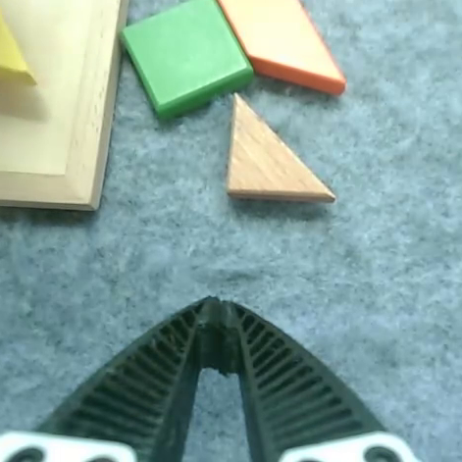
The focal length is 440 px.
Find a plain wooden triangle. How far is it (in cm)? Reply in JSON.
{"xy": [261, 158], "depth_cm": 14.4}
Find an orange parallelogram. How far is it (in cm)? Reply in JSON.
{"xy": [277, 35], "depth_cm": 15.4}
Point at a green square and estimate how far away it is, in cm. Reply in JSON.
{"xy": [186, 52], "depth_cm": 15.3}
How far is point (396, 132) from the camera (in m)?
0.156
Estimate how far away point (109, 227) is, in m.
0.150
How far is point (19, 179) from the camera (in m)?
0.145
